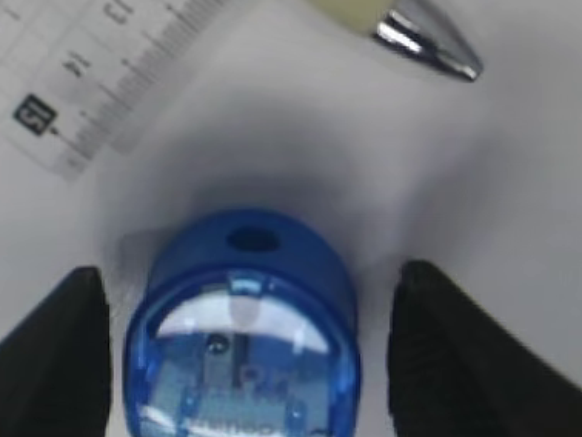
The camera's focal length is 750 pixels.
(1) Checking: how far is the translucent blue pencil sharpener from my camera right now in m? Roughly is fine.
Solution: 0.11 m
